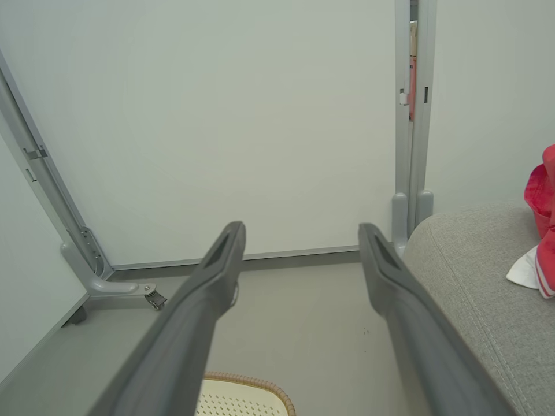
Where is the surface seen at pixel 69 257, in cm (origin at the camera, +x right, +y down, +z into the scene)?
(-57.1, 13.7, 79.4)

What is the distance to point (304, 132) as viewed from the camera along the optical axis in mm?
703

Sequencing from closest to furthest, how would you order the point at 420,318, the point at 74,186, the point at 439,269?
1. the point at 420,318
2. the point at 439,269
3. the point at 74,186

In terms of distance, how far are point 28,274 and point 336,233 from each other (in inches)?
31.23

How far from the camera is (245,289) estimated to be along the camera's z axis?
863 mm

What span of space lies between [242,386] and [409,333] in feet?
1.549

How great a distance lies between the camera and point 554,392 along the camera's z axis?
0.631 ft

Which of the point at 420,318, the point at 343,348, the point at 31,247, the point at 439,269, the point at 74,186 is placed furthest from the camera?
the point at 74,186

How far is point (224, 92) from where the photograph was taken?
0.684 metres

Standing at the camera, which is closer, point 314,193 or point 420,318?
point 420,318

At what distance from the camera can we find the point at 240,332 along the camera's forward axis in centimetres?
72.6

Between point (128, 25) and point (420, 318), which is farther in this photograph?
point (128, 25)

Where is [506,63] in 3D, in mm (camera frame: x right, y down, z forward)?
(500, -316, 575)

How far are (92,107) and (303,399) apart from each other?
2.774 feet

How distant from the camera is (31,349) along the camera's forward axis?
679 millimetres

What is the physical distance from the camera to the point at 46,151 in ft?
2.633

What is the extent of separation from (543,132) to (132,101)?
1006 millimetres

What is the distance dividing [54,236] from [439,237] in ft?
2.990

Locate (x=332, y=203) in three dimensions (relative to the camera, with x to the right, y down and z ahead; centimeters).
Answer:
(15.3, -1.3, 78.0)

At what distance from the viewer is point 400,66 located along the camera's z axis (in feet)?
2.014

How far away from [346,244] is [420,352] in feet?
2.604

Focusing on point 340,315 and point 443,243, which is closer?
point 443,243

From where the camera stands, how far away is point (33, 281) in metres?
0.703
